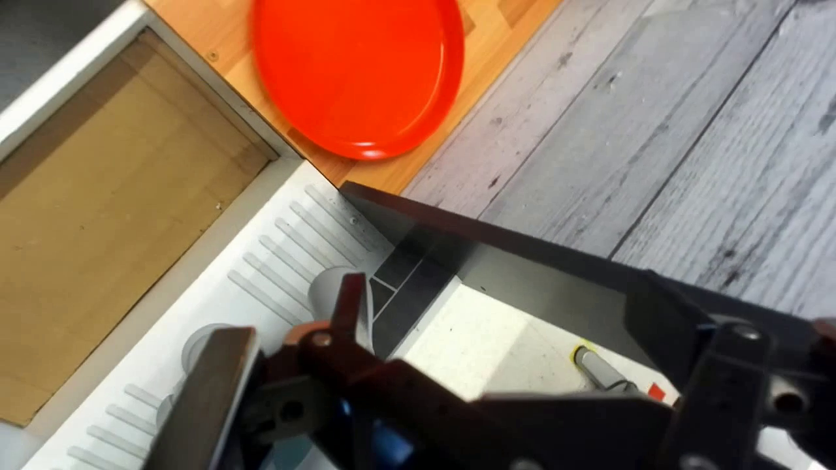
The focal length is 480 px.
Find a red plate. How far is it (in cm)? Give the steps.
Pixel: (361, 57)
Edge pixels: (262, 79), (460, 79)
Apparent size = 460 - 262 = 198 px
Real size ~ 16.5 cm
Distance from the camera = focal length * real size / apparent size = 480 * 16.5 / 198 = 40.0 cm
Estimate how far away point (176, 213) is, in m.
0.449
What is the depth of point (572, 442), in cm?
8.6
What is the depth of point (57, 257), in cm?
40.8
